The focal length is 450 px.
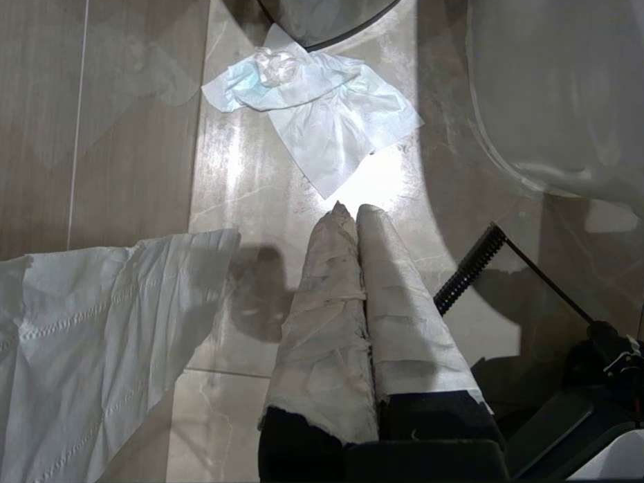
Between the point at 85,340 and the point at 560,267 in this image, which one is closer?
the point at 85,340

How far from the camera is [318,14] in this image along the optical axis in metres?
0.49

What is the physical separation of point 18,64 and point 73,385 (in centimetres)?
19.8

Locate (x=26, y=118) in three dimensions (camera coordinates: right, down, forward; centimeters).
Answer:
(-17.9, -7.4, 25.8)

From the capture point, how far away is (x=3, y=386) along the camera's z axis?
4.62 inches

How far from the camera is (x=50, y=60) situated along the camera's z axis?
10.76 inches

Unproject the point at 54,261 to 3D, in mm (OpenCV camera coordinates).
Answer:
(-82, 6, 131)

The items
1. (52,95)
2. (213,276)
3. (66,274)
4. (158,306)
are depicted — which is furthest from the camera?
(213,276)

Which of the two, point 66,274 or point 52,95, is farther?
point 52,95

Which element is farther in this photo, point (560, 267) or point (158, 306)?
point (560, 267)

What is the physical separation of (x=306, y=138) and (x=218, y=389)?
36.3cm

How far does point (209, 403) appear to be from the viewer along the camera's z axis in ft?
1.99

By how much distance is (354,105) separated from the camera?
0.58m

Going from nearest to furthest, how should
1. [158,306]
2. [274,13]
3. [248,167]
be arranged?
[158,306] → [274,13] → [248,167]

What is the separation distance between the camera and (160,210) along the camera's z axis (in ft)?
1.60

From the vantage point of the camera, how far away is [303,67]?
0.56 metres

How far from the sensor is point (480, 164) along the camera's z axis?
0.60 metres

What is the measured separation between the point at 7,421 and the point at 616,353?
50.0cm

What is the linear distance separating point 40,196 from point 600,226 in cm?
64.8

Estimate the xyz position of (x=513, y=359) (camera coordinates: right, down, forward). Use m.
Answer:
(0.261, 0.162, 0.611)

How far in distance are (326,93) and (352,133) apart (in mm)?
61

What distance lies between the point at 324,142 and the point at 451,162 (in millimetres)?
172

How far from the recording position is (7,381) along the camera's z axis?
11.9 centimetres
